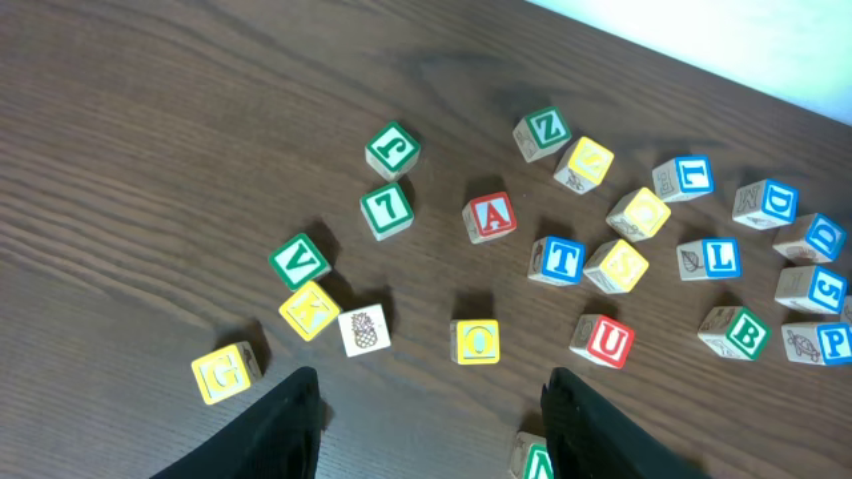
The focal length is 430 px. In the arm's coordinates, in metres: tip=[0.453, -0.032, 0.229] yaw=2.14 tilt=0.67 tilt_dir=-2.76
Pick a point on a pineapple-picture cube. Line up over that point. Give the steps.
Pineapple-picture cube: pixel (365, 333)
Where the gripper would land: (383, 347)
Gap right in the image ~ -0.012 m
Gap up in the image ~ 0.010 m
Image right, in the arm's axes = (cos(yaw), sin(yaw)) = (cos(2.14), sin(2.14)) = (-0.539, 0.842)
Image up, in the arm's axes = (-sin(yaw), cos(yaw)) = (-0.842, -0.539)
Move = gap right * image right + gap up * image up = -0.012 * (-0.539, 0.842) + 0.010 * (-0.842, -0.539) = (-0.002, -0.015) m
Target = tip + move = (0.453, -0.032) + (-0.002, -0.015) = (0.451, -0.047) m
Distance to move = sqrt((-0.002)**2 + (-0.015)**2) = 0.015 m
Lined up to begin with (within 0.02 m)? 0.015 < 0.02, so yes
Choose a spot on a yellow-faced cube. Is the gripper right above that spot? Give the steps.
Yellow-faced cube: pixel (309, 312)
Where the gripper would land: (383, 347)
Gap right in the image ~ -0.050 m
Gap up in the image ~ 0.024 m
Image right, in the arm's axes = (cos(yaw), sin(yaw)) = (cos(2.14), sin(2.14)) = (-0.539, 0.842)
Image up, in the arm's axes = (-sin(yaw), cos(yaw)) = (-0.842, -0.539)
Move = gap right * image right + gap up * image up = -0.050 * (-0.539, 0.842) + 0.024 * (-0.842, -0.539) = (0.007, -0.055) m
Target = tip + move = (0.453, -0.032) + (0.007, -0.055) = (0.460, -0.087) m
Distance to move = sqrt(0.007**2 + (-0.055)**2) = 0.055 m
Lined up (within 0.02 m)? 0.055 >= 0.02, so no
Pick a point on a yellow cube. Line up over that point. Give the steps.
Yellow cube: pixel (587, 159)
Where the gripper would land: (383, 347)
Gap right in the image ~ 0.154 m
Gap up in the image ~ 0.142 m
Image right, in the arm's axes = (cos(yaw), sin(yaw)) = (cos(2.14), sin(2.14)) = (-0.539, 0.842)
Image up, in the arm's axes = (-sin(yaw), cos(yaw)) = (-0.842, -0.539)
Move = gap right * image right + gap up * image up = 0.154 * (-0.539, 0.842) + 0.142 * (-0.842, -0.539) = (-0.203, 0.053) m
Target = tip + move = (0.453, -0.032) + (-0.203, 0.053) = (0.250, 0.021) m
Distance to move = sqrt((-0.203)**2 + 0.053**2) = 0.210 m
Lined up to begin with (within 0.02 m)? 0.210 >= 0.02, so no
